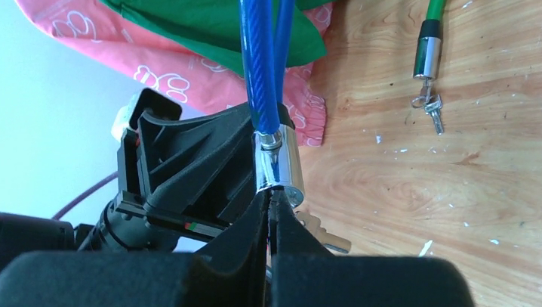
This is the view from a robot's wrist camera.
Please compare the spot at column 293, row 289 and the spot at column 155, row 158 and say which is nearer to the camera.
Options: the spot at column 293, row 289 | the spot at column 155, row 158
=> the spot at column 293, row 289
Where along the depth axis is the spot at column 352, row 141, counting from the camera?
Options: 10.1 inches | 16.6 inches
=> 16.6 inches
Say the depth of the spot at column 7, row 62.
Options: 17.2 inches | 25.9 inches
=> 25.9 inches
